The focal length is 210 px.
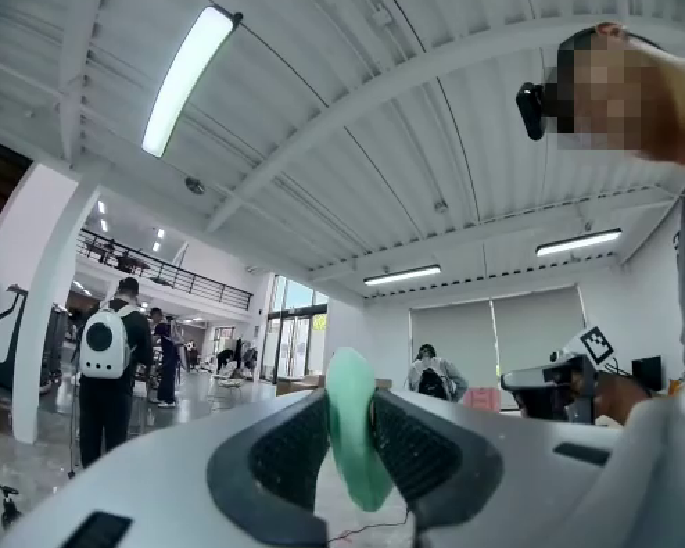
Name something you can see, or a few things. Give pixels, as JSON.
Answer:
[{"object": "green soap", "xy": [354, 426]}]

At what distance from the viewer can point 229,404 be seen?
3.08 meters

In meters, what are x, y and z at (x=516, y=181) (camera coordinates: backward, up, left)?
(-1.592, 0.926, -1.664)

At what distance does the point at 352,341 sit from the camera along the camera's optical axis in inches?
193.81

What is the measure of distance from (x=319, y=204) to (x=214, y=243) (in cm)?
153.1

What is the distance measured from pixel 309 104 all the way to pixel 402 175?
983 mm

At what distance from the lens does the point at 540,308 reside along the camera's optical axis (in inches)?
119.56

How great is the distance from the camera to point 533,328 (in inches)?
118.80

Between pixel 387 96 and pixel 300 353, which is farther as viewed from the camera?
pixel 300 353

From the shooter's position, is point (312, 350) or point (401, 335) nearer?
point (401, 335)

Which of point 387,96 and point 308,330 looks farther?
point 308,330

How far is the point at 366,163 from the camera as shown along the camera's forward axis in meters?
1.71

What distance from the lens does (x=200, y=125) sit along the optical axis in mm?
1333

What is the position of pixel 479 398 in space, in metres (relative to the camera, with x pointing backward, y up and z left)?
(-2.879, -2.142, -2.381)

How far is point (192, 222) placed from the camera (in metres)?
2.28

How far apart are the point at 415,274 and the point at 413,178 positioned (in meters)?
1.39

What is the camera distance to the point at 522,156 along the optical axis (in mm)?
1344

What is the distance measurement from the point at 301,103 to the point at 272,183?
0.88 meters
